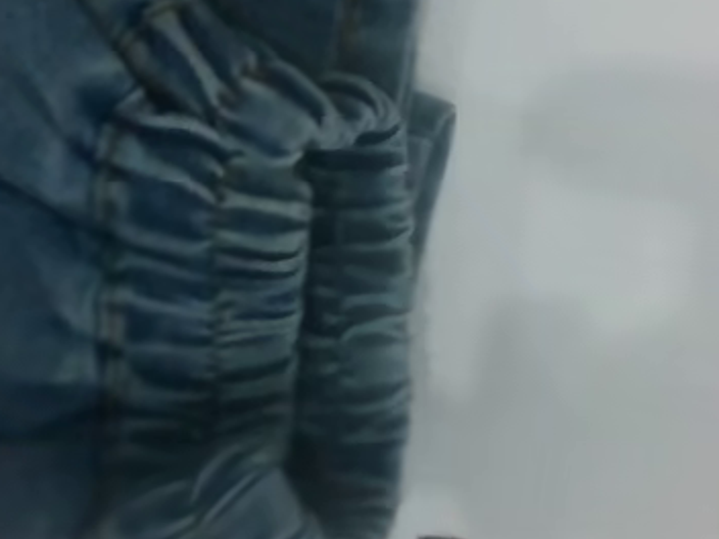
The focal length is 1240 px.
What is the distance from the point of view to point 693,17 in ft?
1.00

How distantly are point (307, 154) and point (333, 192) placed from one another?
0.44 inches

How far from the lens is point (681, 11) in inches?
12.05

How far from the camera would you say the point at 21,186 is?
0.29 m

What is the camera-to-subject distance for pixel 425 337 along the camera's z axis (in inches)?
12.17

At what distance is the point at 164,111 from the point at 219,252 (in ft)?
0.12

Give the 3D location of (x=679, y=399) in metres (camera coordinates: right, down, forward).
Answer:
(0.078, 0.032, 0.308)

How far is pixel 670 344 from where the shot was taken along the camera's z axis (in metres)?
0.31

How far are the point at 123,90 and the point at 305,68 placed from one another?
0.04 m

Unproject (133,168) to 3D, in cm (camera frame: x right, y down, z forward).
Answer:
(-5.3, -2.4, 28.9)

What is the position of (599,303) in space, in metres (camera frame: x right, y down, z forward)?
(0.059, 0.008, 0.308)

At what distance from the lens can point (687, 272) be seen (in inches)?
12.08

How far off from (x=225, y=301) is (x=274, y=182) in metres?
0.03

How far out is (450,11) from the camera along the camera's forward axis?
0.31 m

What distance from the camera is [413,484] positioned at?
12.22 inches

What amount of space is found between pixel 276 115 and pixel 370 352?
0.06m

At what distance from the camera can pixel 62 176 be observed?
28.9cm

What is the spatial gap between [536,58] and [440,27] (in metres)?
0.03
